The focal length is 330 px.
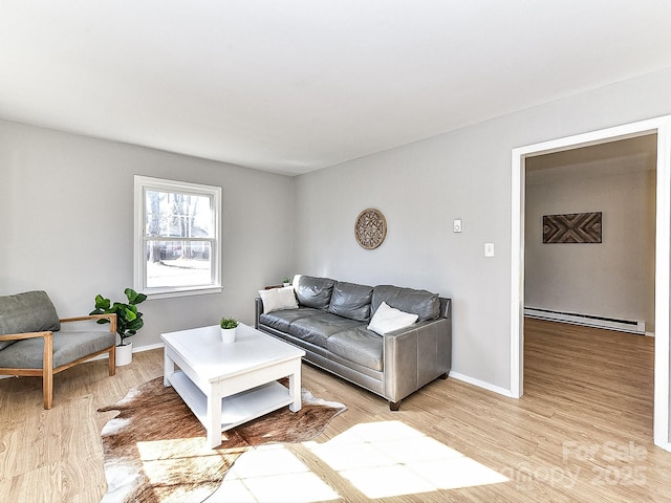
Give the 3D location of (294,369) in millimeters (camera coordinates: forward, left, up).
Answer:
(2574, 328, -933)

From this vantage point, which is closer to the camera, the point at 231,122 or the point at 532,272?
the point at 231,122

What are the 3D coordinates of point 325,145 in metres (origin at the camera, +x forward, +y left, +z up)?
(3.77, 0.12, 1.23)

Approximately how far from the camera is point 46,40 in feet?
6.09

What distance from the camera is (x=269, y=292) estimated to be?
13.7 ft

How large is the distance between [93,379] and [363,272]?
10.0 feet

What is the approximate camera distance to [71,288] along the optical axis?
3.48 metres

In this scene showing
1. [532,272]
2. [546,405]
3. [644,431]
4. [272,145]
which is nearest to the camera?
[644,431]

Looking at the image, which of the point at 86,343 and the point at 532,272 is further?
the point at 532,272

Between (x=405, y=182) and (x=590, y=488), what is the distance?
9.51 feet

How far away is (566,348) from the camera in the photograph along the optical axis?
13.7ft

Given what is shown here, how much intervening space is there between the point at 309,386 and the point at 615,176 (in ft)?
18.2

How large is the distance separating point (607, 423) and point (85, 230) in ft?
16.7

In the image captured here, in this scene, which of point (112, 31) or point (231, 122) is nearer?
point (112, 31)

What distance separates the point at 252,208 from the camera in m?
4.92

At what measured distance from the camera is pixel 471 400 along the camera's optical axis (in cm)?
277

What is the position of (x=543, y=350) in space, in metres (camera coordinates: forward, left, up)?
(4.09, -2.62, -1.25)

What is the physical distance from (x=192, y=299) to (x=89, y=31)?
10.6ft

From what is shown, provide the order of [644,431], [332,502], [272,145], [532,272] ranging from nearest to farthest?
1. [332,502]
2. [644,431]
3. [272,145]
4. [532,272]

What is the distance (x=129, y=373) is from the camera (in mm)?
3287

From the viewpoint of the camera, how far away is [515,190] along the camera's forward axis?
2.80 meters

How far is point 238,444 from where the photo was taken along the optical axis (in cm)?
213

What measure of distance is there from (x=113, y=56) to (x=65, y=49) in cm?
26
